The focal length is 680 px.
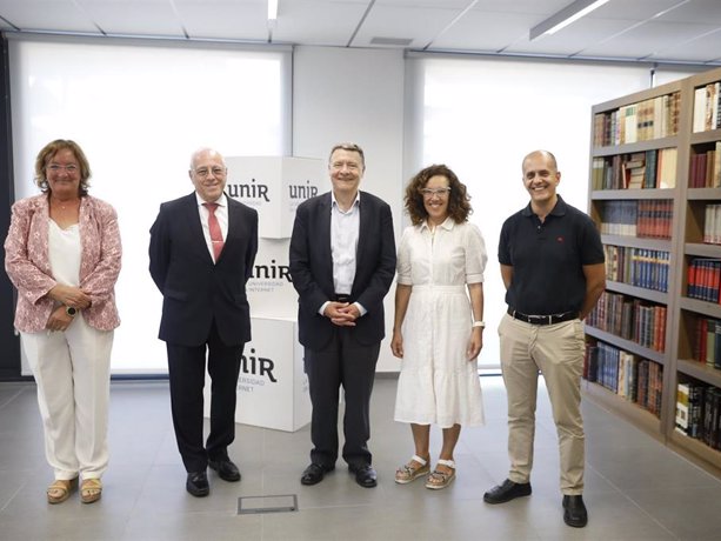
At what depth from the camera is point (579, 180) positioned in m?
5.91

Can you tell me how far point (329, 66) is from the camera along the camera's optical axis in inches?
215

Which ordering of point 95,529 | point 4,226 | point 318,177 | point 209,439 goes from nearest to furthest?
1. point 95,529
2. point 209,439
3. point 318,177
4. point 4,226

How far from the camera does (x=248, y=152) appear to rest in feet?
18.1

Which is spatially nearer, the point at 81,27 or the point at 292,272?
the point at 292,272

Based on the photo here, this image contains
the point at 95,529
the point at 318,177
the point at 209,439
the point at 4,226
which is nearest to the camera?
the point at 95,529

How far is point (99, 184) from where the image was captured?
537cm

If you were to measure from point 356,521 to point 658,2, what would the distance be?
141 inches

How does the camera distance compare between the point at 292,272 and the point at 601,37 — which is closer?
the point at 292,272

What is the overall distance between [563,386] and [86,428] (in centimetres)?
224

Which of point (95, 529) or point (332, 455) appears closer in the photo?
point (95, 529)

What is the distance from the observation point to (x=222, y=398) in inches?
133

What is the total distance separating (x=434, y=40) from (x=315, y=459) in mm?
3339

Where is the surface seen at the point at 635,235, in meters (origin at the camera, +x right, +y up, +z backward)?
(1.85, 0.23, -4.54)

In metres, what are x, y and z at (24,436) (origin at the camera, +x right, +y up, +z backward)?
(-2.06, -1.02, -4.18)

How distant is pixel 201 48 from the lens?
210 inches

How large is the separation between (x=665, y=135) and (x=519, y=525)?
254 cm

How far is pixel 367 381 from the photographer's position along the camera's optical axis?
3.41 metres

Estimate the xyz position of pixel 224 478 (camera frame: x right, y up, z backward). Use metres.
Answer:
(-0.70, -1.07, -3.49)

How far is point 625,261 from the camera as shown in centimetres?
464

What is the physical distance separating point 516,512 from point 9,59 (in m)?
4.78

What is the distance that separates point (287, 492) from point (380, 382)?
7.71 feet

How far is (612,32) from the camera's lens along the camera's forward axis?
492 centimetres
